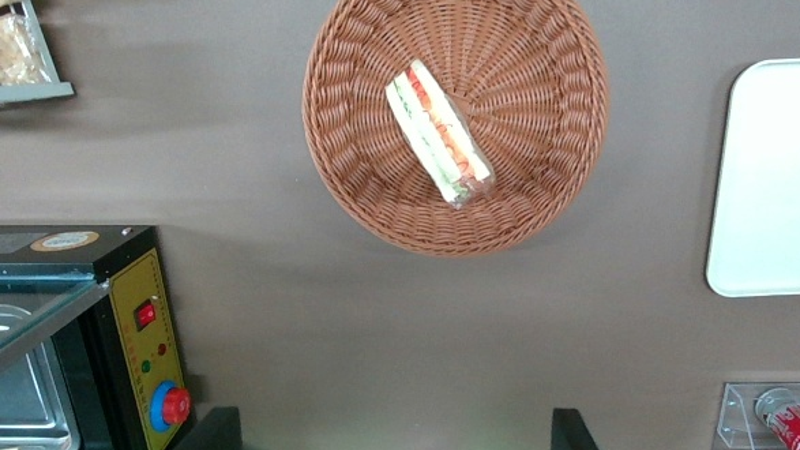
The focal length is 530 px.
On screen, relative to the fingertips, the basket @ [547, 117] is higher.
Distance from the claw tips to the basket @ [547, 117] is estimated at 45 cm.
